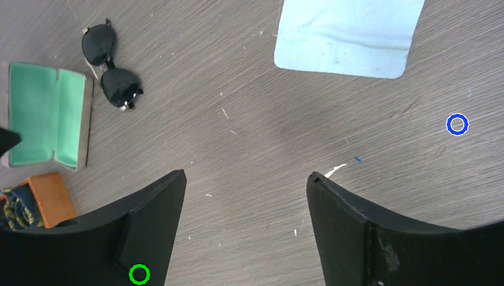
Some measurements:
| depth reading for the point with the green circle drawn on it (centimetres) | 8.9 |
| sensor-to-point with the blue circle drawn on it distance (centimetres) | 23.8 |
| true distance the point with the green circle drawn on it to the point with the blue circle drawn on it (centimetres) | 28.5 |
